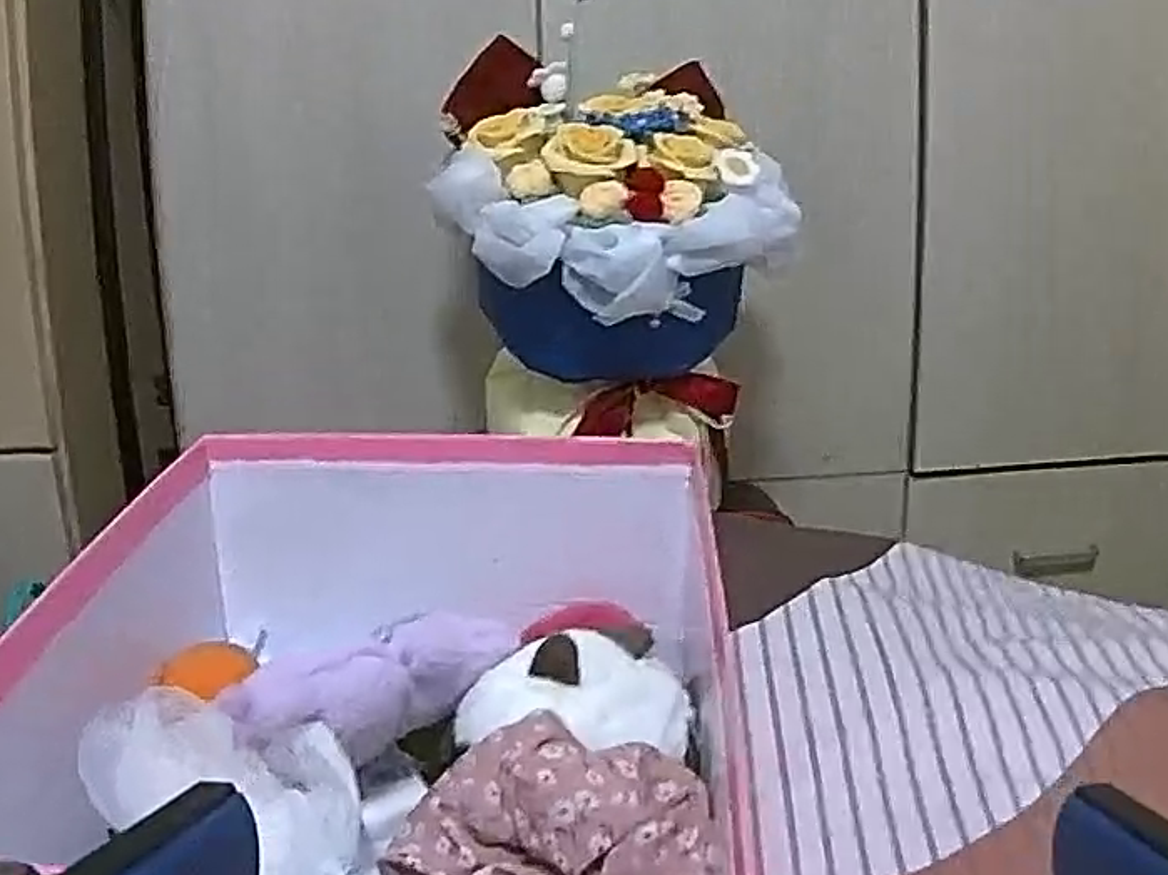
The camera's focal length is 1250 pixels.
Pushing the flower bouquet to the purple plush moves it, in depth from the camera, closer
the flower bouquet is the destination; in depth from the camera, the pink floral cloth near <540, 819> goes farther
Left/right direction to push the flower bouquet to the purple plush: left.
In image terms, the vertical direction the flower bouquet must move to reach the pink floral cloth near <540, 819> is down.
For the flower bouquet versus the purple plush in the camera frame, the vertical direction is up.
